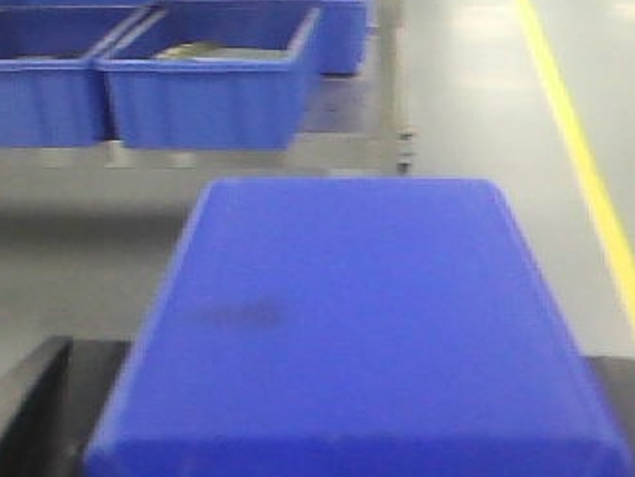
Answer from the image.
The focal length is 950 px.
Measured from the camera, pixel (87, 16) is 208 centimetres away.
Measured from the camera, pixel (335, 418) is 8 centimetres away.
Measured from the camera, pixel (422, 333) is 9 centimetres away.
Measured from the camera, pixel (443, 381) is 8 centimetres away.
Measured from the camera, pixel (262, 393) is 8 centimetres away.
